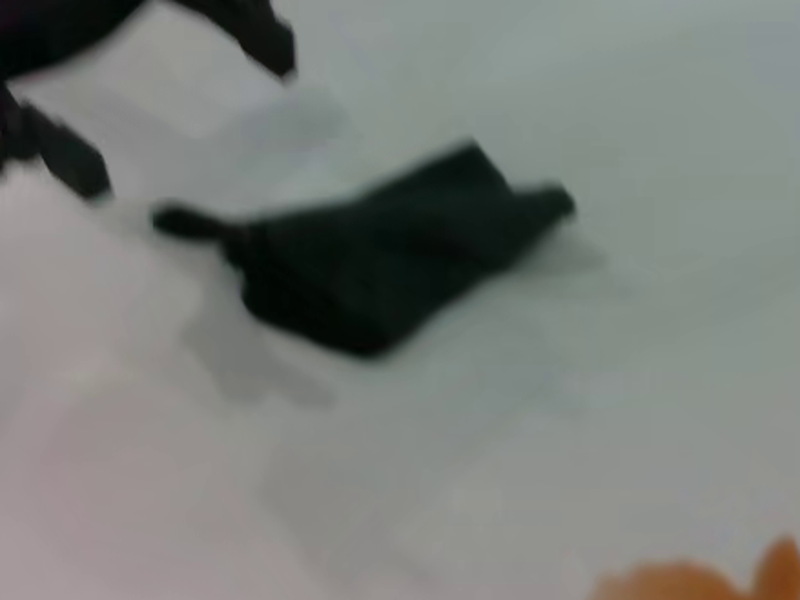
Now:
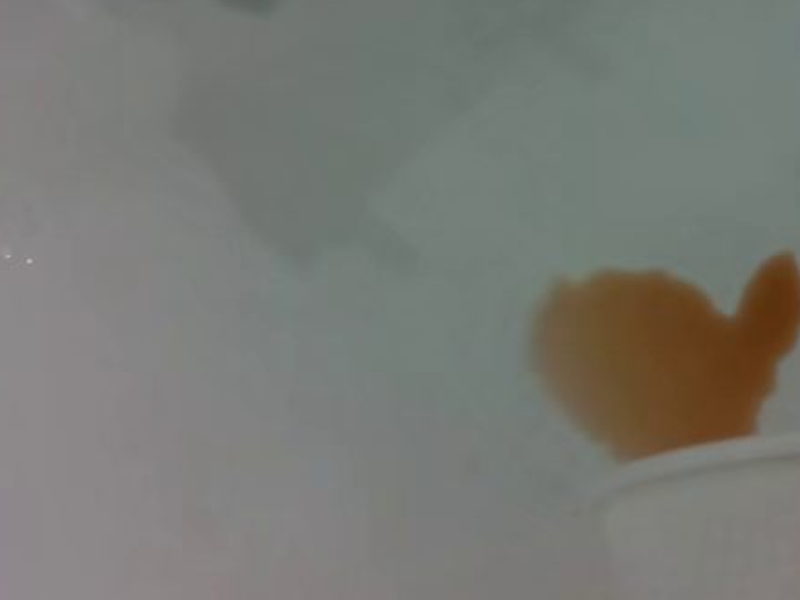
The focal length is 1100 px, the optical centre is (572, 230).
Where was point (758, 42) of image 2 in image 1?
[743, 376]
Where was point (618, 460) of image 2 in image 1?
out of view
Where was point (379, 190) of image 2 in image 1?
[455, 519]
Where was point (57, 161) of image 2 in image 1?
[205, 525]
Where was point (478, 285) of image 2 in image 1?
[538, 585]
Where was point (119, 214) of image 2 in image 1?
[253, 560]
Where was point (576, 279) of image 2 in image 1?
[617, 572]
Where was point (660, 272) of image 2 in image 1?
[685, 559]
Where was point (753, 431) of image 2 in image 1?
out of view
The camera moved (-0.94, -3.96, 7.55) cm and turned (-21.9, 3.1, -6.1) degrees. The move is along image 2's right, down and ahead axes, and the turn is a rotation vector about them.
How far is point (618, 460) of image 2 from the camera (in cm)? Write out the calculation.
Same point in image 1: out of view, so can't triangulate
Depth by eye ~ 23.8 cm
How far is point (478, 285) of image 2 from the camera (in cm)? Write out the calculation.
Same point in image 1: (538, 585)
Lens distortion: small
Without the rotation = (538, 585) rotated by (21.9, -3.1, 6.1) degrees = (467, 145)
Parallax in y = 145 - 285 = -140 px
Pixels from centre = 145 - 230 = -85 px
Depth = (focal length * move down - pixels from centre * move ahead) / parallax = (1100 * (-3.96) - (-85) * 7.55) / (-140) = (-4356 - (-641.75)) / (-140) = -3714.25 / (-140) = 26.5 cm
